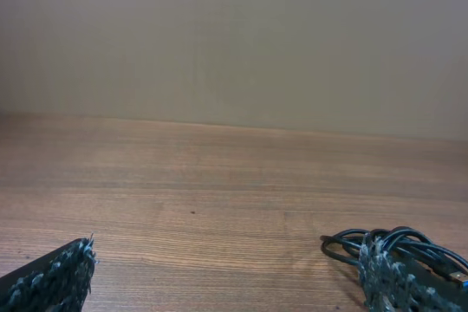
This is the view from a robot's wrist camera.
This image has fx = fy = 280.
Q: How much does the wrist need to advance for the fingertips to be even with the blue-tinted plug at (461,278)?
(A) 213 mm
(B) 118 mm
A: (B) 118 mm
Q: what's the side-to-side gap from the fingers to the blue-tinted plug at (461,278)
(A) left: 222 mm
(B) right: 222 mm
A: (B) right: 222 mm
